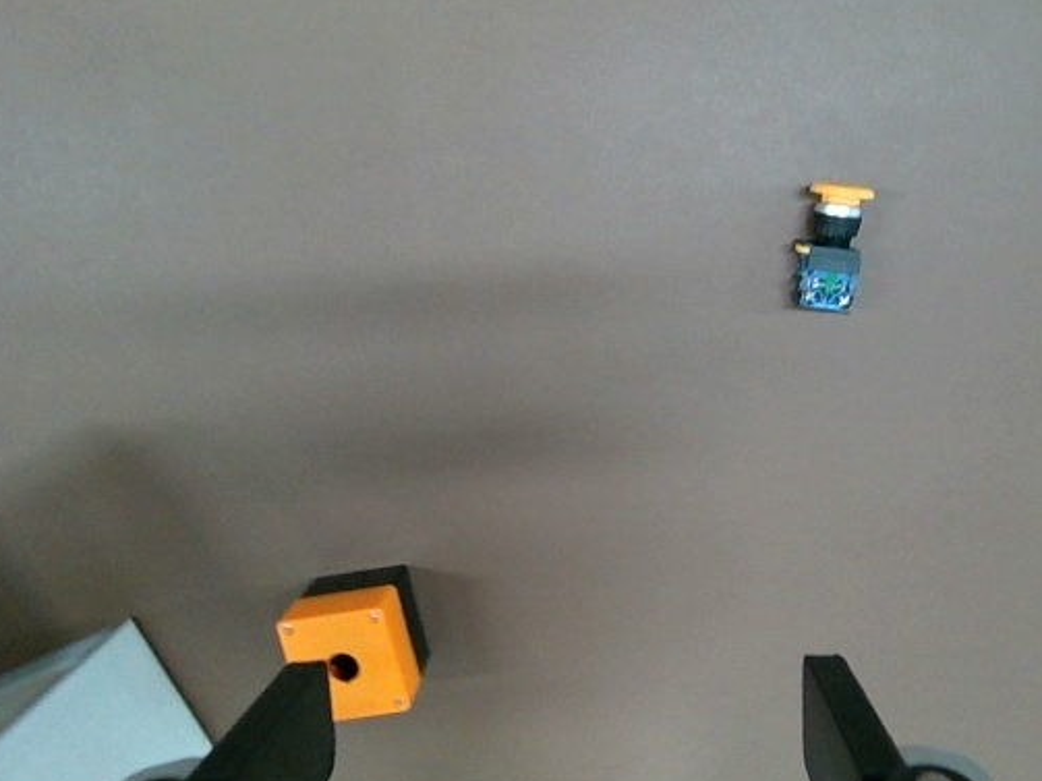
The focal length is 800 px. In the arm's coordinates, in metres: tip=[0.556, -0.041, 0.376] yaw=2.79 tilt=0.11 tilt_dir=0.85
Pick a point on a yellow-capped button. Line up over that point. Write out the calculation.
Yellow-capped button: pixel (831, 253)
Going straight down, the gripper lands at: (620, 344)
Offset right in the image: about 0.131 m
Offset up in the image: about 0.061 m
Image right, in the arm's axes = (cos(yaw), sin(yaw)) = (cos(2.79), sin(2.79)) = (-0.939, 0.344)
Image up, in the arm's axes = (-sin(yaw), cos(yaw)) = (-0.344, -0.939)
Move = offset right * image right + offset up * image up = 0.131 * (-0.939, 0.344) + 0.061 * (-0.344, -0.939) = (-0.144, -0.012) m
Target = tip + move = (0.556, -0.041) + (-0.144, -0.012) = (0.412, -0.053) m
Length of the move = sqrt((-0.144)^2 + (-0.012)^2) = 0.144 m
Lined up to begin with (within 0.02 m)? 0.144 >= 0.02, so no
